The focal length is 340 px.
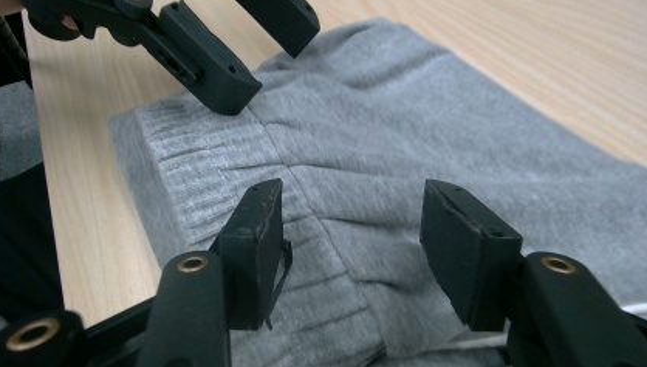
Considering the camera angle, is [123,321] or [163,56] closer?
[123,321]

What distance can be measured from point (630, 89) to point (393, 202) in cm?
18.0

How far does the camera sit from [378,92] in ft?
0.634

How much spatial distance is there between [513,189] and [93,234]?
0.634 feet

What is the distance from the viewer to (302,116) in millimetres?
166

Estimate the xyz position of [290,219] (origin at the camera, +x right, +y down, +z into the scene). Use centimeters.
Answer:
(-1.1, 1.2, 11.5)

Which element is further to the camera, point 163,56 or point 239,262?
point 163,56

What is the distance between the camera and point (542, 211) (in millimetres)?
115

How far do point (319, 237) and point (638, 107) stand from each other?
7.96 inches

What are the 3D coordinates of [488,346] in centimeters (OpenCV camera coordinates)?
(4.7, 4.7, 9.6)

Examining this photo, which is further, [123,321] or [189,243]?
[189,243]

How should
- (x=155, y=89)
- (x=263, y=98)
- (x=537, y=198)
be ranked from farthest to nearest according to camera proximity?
(x=155, y=89) > (x=263, y=98) > (x=537, y=198)

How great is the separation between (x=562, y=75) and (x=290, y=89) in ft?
0.549

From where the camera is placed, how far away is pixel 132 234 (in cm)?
16.7

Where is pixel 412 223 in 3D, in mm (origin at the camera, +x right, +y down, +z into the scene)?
(32, 14, 121)

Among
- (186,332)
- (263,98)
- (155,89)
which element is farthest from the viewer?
(155,89)

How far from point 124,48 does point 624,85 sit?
341 mm

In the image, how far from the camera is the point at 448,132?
159 millimetres

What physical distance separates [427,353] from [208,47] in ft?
0.402

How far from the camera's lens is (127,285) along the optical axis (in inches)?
5.96

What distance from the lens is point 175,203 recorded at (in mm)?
155

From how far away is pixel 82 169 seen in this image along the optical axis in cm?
19.4

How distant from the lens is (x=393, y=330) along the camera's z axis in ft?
0.299
